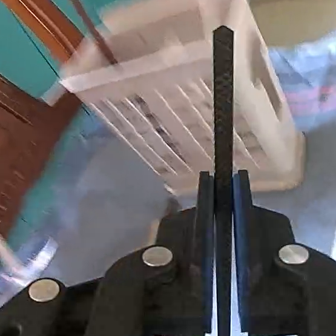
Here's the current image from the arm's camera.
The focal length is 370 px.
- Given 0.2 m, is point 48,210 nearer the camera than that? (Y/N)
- N
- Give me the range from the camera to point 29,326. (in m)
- 0.070 m, roughly.
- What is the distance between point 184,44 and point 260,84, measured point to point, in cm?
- Somewhere around 7.5 cm.
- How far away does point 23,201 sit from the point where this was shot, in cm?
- Depth: 37.0 cm.
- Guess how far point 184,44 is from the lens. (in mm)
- Roughly 279 mm.
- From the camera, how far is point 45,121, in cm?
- Roughly 39.7 cm.
